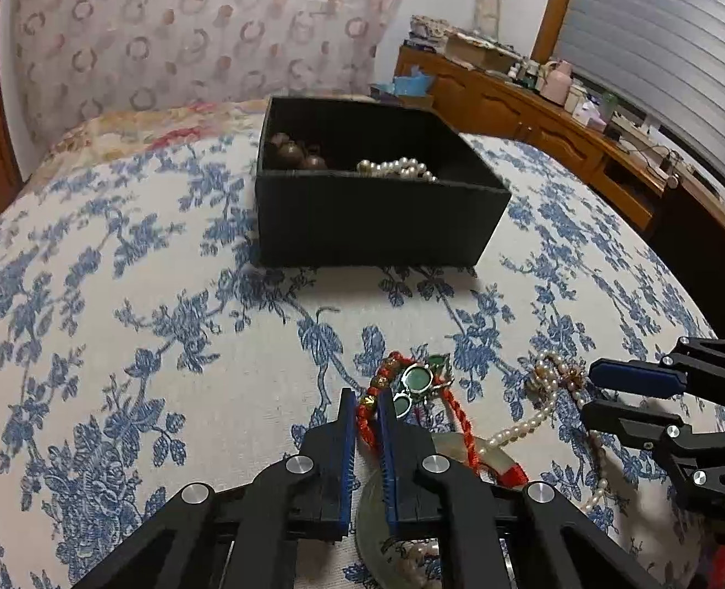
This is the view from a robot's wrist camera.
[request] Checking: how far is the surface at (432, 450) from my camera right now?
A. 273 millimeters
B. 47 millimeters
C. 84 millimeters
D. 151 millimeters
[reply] C
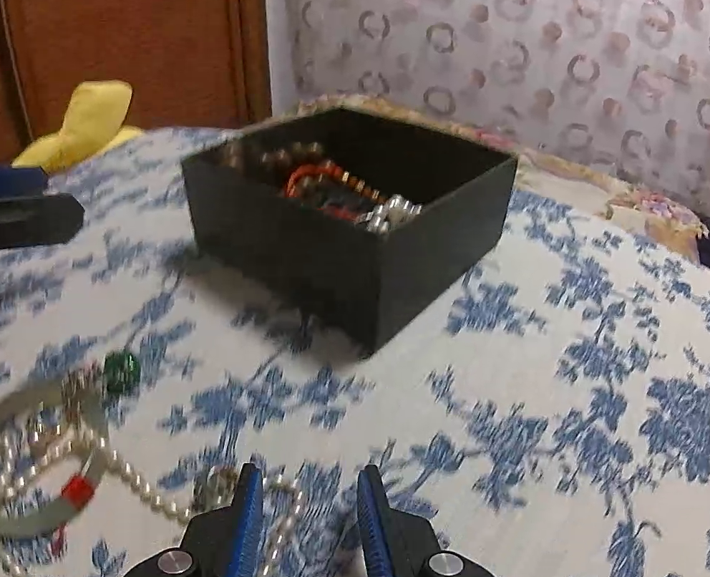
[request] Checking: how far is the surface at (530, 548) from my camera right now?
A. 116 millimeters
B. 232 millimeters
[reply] A
